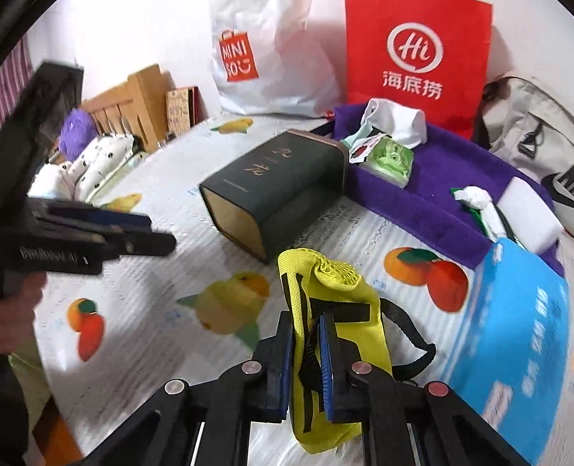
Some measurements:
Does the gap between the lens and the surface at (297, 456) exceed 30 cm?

No.

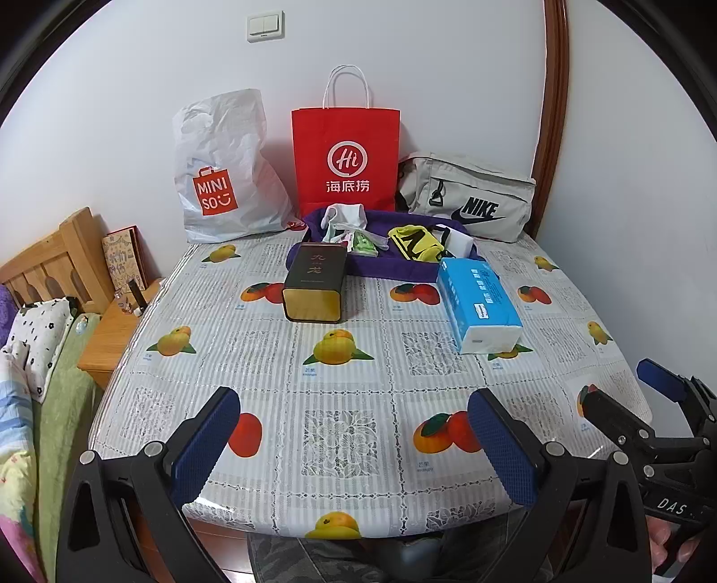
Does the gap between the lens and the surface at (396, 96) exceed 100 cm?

No.

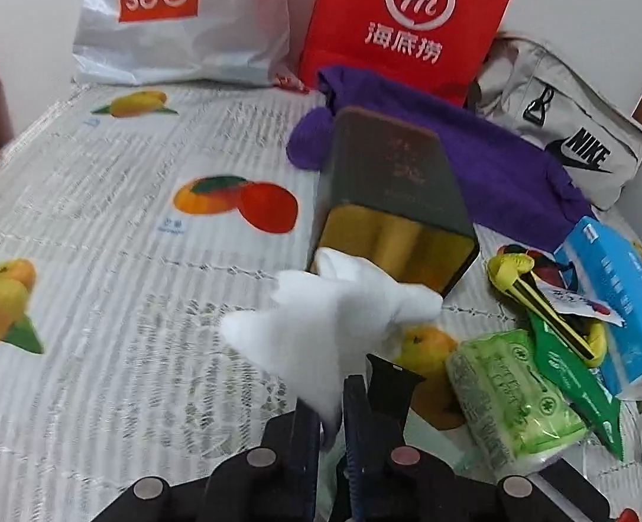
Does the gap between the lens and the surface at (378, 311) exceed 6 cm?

Yes.

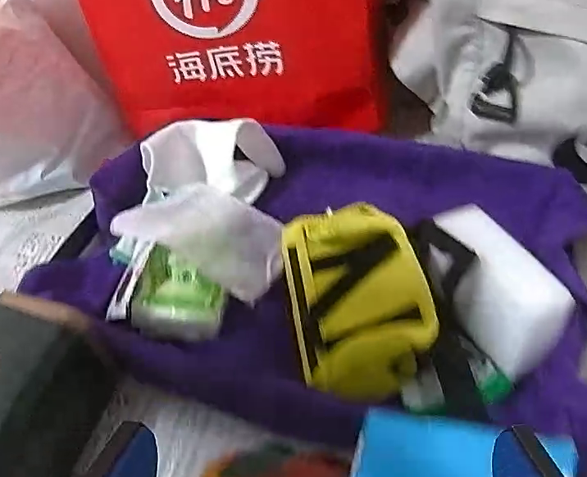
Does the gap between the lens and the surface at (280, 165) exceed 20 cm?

Yes.

